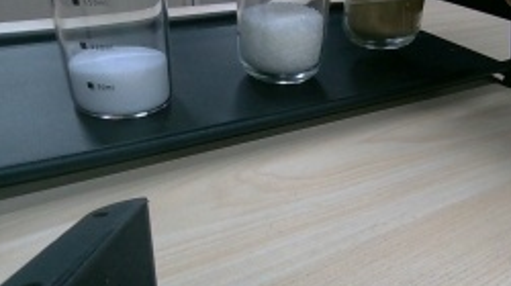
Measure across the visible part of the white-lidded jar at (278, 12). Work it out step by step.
Actual span ~ 5.6 cm
Edges: (238, 12), (328, 12)
Span in the image = 328 - 238 = 90 px
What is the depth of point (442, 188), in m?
0.23
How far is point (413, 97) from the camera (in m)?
0.32
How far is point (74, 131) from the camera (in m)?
0.23
